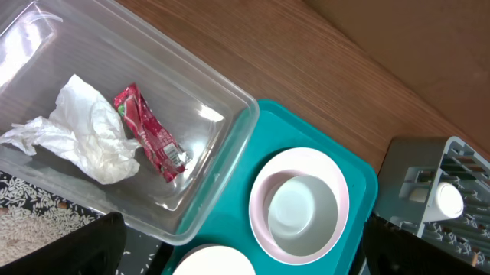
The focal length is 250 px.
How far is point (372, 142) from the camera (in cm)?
48.9
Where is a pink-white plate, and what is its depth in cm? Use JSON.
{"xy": [300, 161], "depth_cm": 41.6}
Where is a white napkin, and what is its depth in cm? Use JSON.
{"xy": [80, 133], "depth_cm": 28.5}
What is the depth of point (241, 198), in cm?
38.8
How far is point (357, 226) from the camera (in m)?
0.46
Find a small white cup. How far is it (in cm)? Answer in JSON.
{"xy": [303, 213], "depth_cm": 42.0}
